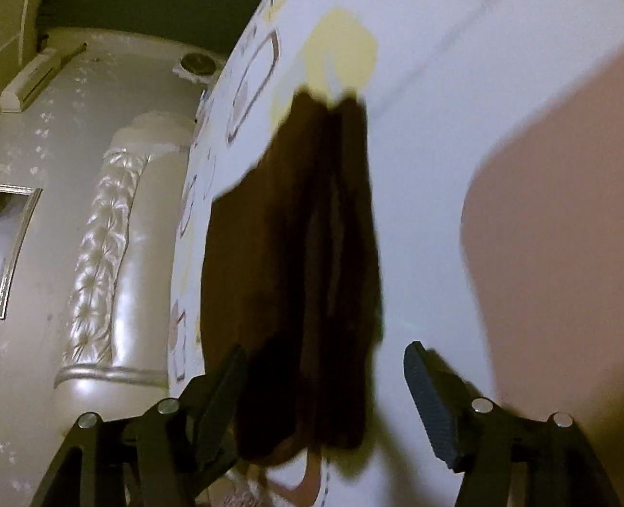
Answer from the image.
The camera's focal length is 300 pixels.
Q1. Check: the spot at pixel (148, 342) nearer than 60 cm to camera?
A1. No

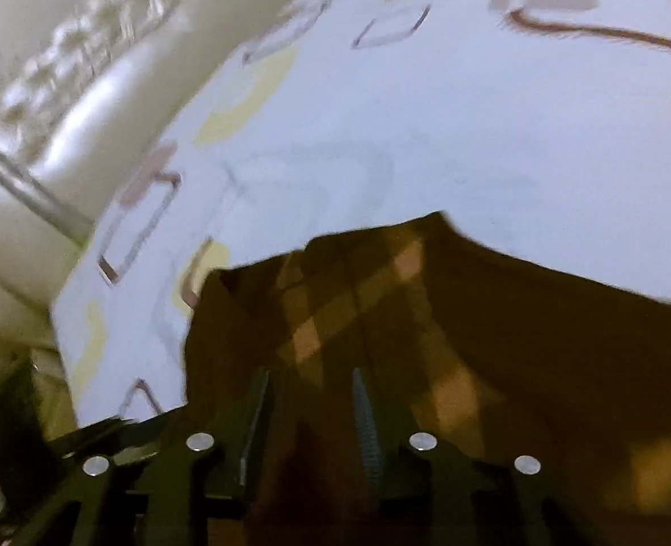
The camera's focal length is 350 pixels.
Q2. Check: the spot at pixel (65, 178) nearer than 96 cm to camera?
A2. Yes

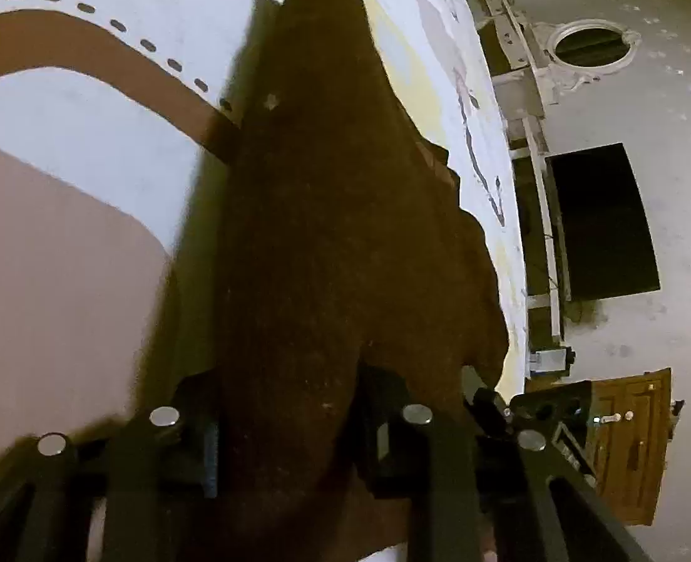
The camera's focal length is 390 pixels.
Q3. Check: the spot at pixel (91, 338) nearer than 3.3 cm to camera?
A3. No

